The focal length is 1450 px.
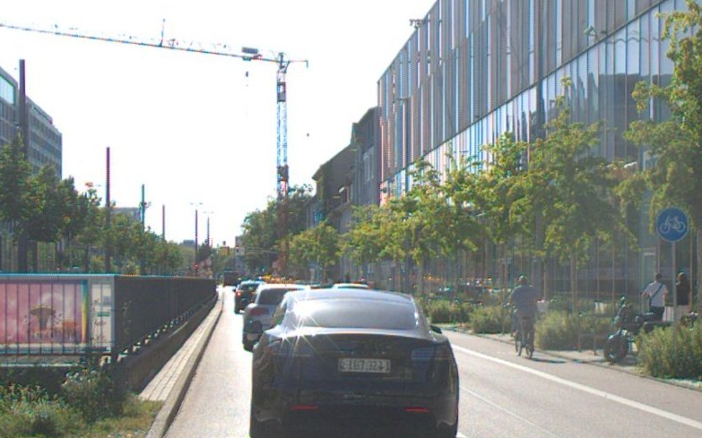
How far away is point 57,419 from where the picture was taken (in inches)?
557

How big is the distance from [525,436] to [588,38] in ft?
116

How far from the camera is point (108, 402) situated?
15.6 meters

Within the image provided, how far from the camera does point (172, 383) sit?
1986 centimetres

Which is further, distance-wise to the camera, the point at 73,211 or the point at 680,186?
the point at 73,211

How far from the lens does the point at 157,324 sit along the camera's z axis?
24335 millimetres

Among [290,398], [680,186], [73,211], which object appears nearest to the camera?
[290,398]

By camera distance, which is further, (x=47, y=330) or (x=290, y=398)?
(x=47, y=330)

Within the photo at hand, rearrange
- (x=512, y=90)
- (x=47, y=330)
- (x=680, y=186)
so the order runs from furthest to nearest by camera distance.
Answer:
(x=512, y=90) > (x=680, y=186) > (x=47, y=330)

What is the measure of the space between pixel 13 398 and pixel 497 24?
179 feet

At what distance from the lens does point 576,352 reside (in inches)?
1355

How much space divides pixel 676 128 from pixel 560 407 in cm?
939

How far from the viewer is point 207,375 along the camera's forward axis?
2402 centimetres

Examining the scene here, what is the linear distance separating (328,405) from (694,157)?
1529 centimetres

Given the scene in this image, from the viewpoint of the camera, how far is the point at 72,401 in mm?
15286

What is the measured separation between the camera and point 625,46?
45237mm

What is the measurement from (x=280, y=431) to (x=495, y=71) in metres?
56.0

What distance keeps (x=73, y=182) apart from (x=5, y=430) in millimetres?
62173

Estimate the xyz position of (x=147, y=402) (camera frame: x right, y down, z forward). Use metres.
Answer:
(-2.28, 1.96, 16.24)

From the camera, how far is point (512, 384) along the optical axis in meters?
23.5

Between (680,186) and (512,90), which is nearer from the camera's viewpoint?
(680,186)

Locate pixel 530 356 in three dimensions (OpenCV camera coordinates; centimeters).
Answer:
(404, 294, 3232)

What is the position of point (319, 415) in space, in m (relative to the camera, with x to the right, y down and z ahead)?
(-0.27, 1.61, 12.39)
